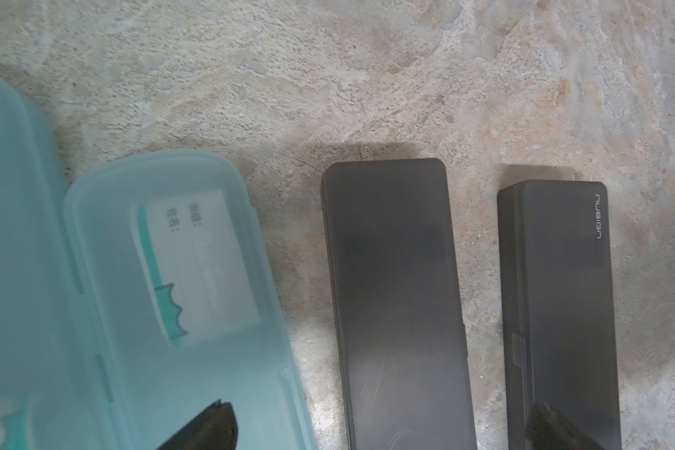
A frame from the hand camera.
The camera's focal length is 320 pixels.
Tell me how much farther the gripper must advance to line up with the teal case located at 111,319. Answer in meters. about 0.043 m
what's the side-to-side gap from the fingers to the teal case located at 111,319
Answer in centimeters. 11.6 cm to the left
